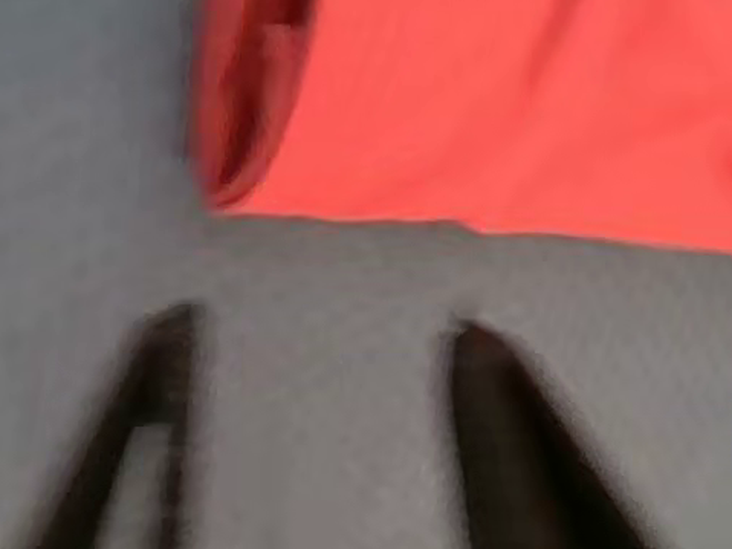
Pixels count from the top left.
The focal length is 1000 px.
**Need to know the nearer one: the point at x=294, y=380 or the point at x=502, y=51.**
point at x=502, y=51

